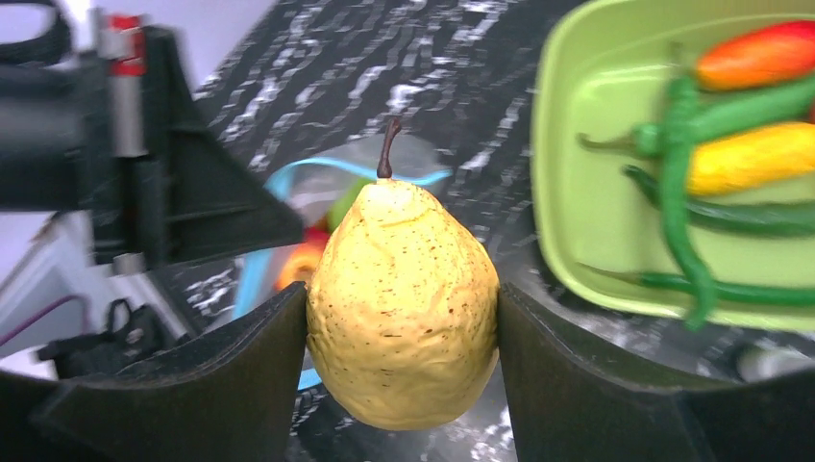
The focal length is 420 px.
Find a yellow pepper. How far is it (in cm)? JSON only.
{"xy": [762, 156], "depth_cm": 33.6}
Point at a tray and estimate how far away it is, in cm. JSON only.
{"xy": [604, 76], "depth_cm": 42.4}
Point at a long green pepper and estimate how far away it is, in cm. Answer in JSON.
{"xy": [683, 93], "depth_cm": 36.3}
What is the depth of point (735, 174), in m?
0.341
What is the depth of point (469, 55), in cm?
48.0
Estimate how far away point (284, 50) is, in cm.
55.7
